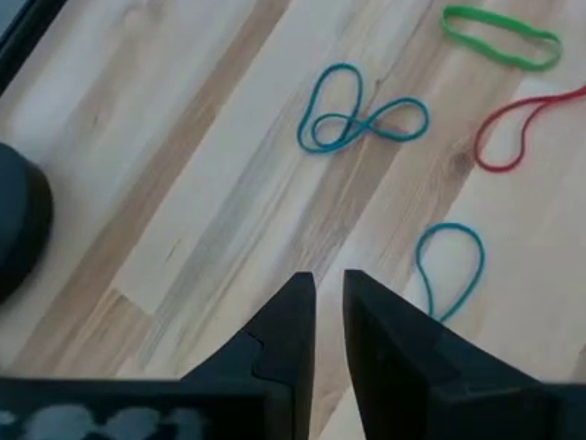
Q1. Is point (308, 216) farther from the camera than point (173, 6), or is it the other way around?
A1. My answer is point (173, 6).

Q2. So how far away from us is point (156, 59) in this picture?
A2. Roughly 379 mm from the viewpoint.

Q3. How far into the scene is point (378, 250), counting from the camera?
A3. I'd estimate 276 mm.

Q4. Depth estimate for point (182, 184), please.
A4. Depth: 335 mm.

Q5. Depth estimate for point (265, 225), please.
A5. Roughly 305 mm from the viewpoint.

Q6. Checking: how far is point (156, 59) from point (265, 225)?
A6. Around 179 mm, point to point.

